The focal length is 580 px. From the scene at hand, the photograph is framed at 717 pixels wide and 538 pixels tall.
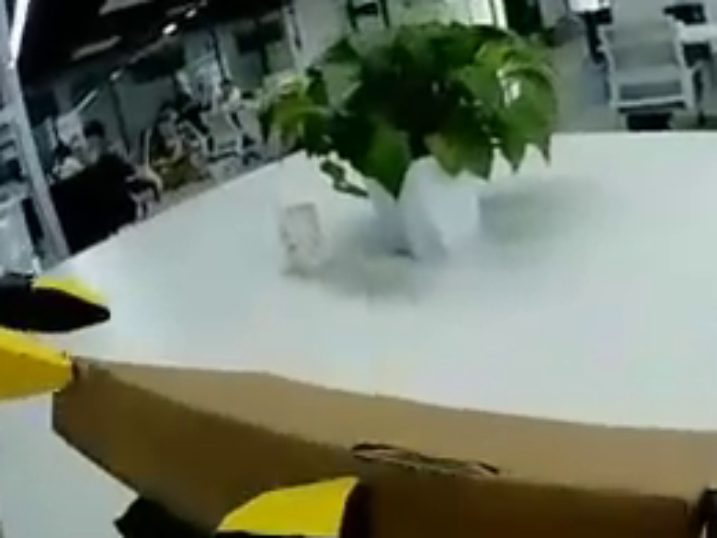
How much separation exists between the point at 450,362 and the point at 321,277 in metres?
0.329

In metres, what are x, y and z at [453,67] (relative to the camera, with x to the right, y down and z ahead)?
(0.104, -0.234, 0.646)

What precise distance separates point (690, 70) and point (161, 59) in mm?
5118

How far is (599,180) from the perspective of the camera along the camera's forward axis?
83.2 centimetres

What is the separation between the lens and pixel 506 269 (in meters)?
0.646

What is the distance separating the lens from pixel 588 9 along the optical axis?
16.128ft

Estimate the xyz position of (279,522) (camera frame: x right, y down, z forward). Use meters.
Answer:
(-0.017, 0.046, 0.099)

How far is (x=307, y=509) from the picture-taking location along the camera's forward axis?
104 mm

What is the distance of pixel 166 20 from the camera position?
18.599 feet

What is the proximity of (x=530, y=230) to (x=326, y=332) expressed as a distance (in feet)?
0.981

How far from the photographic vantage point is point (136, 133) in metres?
5.704

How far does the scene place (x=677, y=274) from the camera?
509 millimetres

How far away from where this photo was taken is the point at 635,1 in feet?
14.684

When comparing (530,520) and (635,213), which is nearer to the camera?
(530,520)

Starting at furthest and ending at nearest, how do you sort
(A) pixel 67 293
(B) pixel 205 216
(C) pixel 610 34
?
(C) pixel 610 34 > (B) pixel 205 216 > (A) pixel 67 293

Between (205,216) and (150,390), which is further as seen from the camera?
(205,216)

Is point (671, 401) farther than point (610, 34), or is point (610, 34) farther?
point (610, 34)

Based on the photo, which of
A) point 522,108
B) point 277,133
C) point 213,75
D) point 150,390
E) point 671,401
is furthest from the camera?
point 213,75

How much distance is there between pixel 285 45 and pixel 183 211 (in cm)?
504.2

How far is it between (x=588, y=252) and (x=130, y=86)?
19.657 ft

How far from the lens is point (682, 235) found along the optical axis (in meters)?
0.579

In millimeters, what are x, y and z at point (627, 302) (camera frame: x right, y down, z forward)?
(246, 34, 498)

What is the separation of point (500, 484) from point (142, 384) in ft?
0.485
